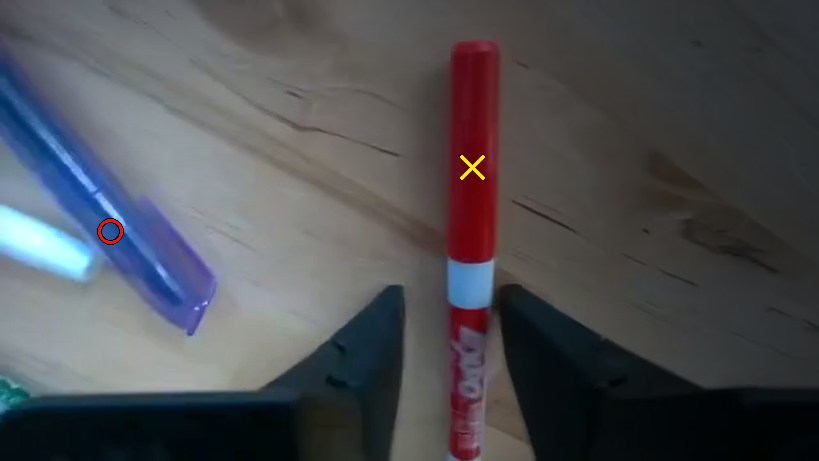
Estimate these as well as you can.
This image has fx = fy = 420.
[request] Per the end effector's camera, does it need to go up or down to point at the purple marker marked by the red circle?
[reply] Up
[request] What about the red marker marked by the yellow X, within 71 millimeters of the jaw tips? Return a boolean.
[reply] True
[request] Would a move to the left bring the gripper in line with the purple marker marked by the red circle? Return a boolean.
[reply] True
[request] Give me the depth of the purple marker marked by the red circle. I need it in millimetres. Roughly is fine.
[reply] About 76 millimeters
